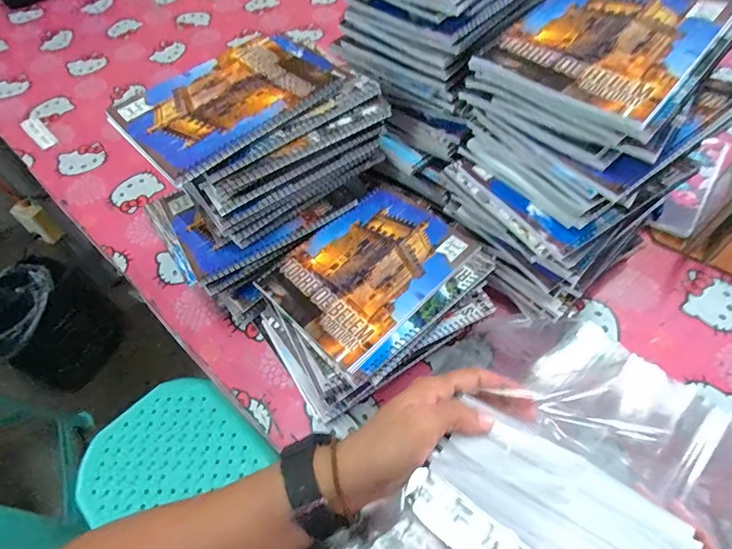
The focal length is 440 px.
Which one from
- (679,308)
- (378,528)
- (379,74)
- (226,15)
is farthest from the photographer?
(226,15)

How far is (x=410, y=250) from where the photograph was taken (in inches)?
18.65

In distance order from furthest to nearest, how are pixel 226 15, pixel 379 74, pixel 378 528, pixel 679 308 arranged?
pixel 226 15 > pixel 679 308 > pixel 379 74 > pixel 378 528

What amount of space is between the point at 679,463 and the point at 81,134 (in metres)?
0.998

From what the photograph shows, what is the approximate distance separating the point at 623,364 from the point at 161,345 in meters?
1.367

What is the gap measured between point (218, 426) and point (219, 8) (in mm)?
955

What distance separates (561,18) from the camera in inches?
15.77

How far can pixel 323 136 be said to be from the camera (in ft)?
1.446

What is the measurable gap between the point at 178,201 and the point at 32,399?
3.726 feet

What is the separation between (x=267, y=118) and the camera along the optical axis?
0.423m

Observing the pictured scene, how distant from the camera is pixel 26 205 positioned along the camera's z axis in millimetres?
1253

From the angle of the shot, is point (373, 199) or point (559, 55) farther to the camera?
point (373, 199)

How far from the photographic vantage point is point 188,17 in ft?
3.293

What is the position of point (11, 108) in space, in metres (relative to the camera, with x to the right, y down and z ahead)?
(-0.702, -0.328, 0.869)

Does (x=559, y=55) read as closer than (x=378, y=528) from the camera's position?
Yes

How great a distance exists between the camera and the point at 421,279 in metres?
0.453

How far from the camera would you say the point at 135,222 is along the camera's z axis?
666 millimetres

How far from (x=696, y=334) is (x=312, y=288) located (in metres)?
0.466

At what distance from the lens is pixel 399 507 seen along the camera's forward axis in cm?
45.2

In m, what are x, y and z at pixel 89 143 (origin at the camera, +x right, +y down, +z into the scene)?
(-0.497, -0.236, 0.790)

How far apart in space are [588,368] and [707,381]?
0.128 meters

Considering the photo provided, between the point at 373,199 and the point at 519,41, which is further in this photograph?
the point at 373,199

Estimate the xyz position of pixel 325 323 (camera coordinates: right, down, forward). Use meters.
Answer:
(-0.039, 0.048, 0.430)
